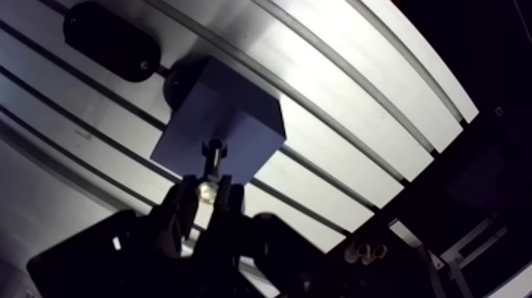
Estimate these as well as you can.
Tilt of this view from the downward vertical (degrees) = 32
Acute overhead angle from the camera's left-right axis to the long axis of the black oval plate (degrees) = 38
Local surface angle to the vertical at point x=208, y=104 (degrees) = 87
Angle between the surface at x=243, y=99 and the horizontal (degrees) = 89
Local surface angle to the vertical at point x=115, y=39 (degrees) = 81
